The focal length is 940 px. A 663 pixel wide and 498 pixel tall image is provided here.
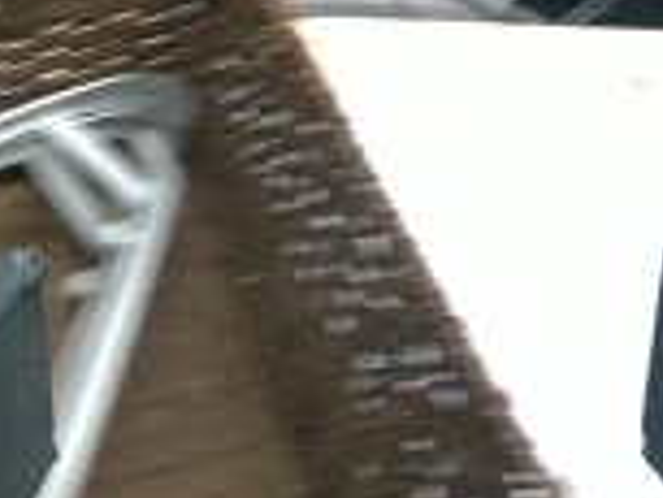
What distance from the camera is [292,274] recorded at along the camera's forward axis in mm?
320

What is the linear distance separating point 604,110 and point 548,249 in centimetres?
15.4

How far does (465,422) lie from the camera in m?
0.229

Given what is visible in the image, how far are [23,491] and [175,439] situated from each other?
238 mm

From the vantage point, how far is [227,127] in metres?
0.366

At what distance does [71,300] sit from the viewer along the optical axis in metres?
0.349

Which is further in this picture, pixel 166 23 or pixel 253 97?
pixel 166 23

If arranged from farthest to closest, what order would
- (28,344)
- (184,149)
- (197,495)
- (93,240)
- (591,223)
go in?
(591,223)
(184,149)
(93,240)
(197,495)
(28,344)

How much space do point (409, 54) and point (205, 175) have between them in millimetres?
262

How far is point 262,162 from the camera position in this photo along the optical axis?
33.7 cm

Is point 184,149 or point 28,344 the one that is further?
point 184,149

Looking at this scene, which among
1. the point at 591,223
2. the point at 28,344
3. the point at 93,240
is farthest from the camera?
the point at 591,223

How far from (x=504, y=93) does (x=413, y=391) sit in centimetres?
34.9

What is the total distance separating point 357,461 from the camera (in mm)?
285

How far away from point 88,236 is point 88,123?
0.162 ft

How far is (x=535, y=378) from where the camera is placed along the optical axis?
0.403 metres

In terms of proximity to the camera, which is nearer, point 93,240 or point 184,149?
point 93,240

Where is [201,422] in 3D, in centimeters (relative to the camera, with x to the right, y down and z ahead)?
(-4.6, 6.1, 33.0)

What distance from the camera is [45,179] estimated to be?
0.356 m

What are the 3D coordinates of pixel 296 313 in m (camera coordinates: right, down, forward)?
(-0.012, 0.022, 0.320)

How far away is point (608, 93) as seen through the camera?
599 millimetres

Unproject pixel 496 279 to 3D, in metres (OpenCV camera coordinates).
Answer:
(0.076, 0.014, 0.443)

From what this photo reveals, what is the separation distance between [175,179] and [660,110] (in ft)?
1.117
